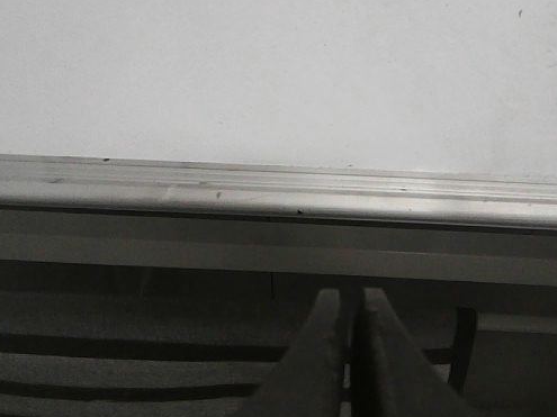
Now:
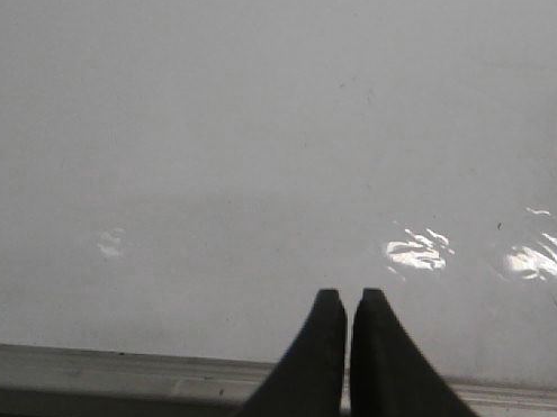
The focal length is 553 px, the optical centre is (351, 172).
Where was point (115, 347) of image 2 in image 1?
[100, 153]
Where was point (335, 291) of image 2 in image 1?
on the gripper
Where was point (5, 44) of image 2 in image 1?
out of view
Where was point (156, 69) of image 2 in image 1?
out of view
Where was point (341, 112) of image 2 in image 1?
out of view
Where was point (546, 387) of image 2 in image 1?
out of view
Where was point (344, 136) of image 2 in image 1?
out of view
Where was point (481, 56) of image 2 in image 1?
out of view
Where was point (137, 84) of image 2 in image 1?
out of view
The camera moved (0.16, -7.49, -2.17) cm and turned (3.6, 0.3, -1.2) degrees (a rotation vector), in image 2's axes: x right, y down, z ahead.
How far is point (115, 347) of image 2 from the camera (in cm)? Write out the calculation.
In image 1: (100, 153)
Lens distortion: small
Corrected for the turn = (100, 153) rotated by (-3.6, -0.3, 1.2) degrees = (97, 182)
Shift in y = 182 − 347 = -165 px
Pixels from centre = 182 − 172 = 10 px
Depth = (focal length × move down − pixels from centre × move ahead) ÷ shift = (553 × (-7.49) − 10 × (-2.17)) ÷ (-165) = (-4141.97 − (-21.7)) ÷ (-165) = -4120.27 ÷ (-165) = 25.0 cm
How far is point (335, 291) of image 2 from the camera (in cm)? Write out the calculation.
In image 1: it moves with the camera, so can't triangulate
Depth by eye ≈ 10.7 cm
